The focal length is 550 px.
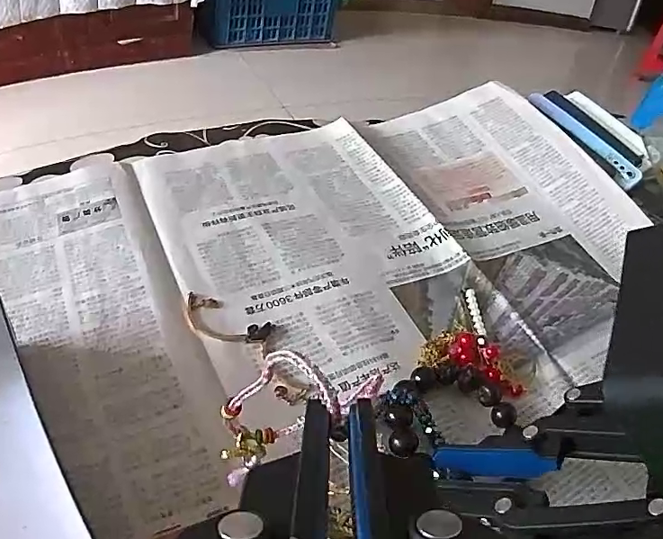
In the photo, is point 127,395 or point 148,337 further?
point 148,337

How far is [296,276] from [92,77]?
54.52 inches

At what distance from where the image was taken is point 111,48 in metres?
1.437

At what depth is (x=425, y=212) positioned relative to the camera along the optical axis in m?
0.405

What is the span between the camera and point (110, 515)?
0.220 meters

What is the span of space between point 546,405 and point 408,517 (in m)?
0.244

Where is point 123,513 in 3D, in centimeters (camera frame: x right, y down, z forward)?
(-9.4, 11.0, 22.1)

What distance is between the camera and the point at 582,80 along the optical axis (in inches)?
82.94

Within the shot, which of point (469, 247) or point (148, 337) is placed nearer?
point (148, 337)

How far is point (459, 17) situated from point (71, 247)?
8.162 feet

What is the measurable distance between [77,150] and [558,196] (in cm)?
108.8

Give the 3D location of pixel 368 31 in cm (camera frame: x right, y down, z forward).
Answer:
(14.0, -91.2, 199.0)

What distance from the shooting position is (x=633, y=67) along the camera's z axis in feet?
8.276

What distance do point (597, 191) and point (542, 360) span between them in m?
0.206

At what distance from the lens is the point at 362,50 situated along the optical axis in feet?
6.019

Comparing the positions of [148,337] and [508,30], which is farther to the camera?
[508,30]

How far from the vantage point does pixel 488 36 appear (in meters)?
2.260

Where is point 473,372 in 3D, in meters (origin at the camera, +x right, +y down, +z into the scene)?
(0.079, 0.057, 0.298)

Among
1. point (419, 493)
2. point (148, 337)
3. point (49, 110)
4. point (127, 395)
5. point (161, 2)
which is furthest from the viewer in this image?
point (161, 2)

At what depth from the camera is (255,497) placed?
9.0cm

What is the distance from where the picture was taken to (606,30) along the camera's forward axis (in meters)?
2.900

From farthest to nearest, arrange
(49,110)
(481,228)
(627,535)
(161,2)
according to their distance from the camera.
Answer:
1. (161,2)
2. (49,110)
3. (481,228)
4. (627,535)

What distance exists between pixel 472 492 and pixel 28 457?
206mm
